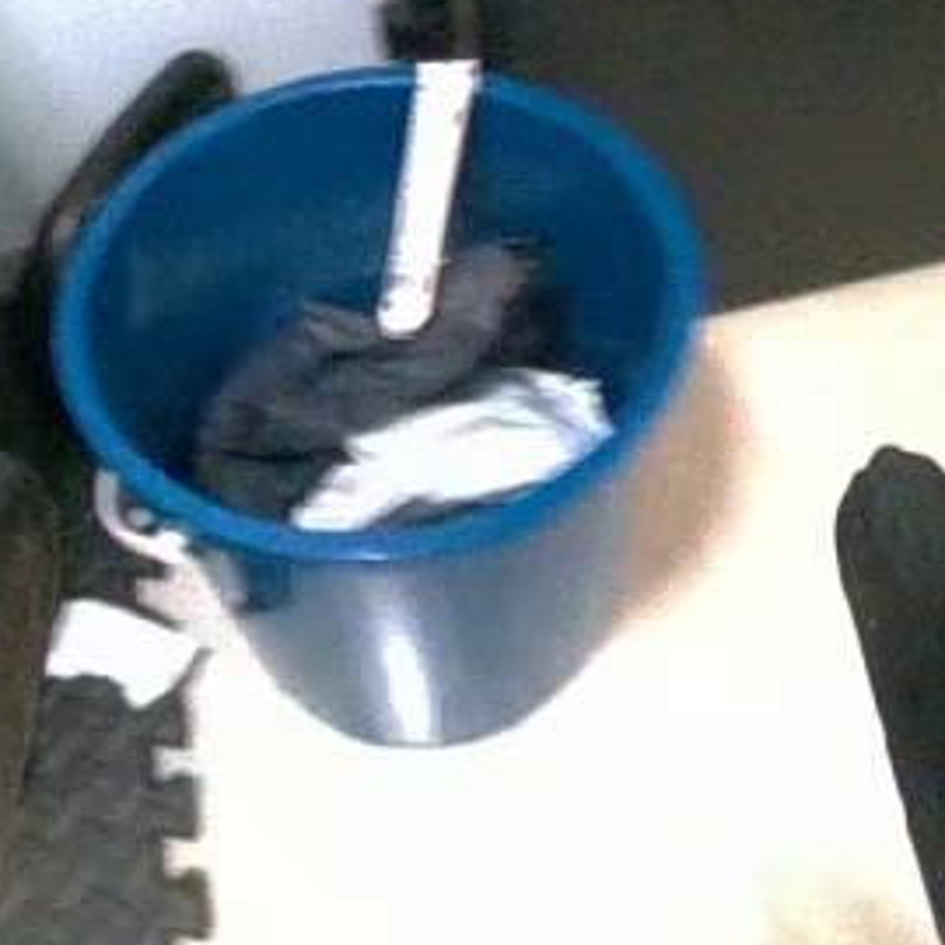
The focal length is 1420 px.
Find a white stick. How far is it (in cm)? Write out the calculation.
Pixel: (446, 82)
Endpoints: (403, 333), (450, 61)
Size in the image = √((450 − 403)² + (333 − 61)²) = 276 px
Real size ≈ 15.2 cm
Distance from the camera = focal length × real size ÷ size in the image = 1420 × 15.2 ÷ 276 = 78.2 cm
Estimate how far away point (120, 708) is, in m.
0.87
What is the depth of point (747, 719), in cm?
79.8
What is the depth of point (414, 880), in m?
0.77
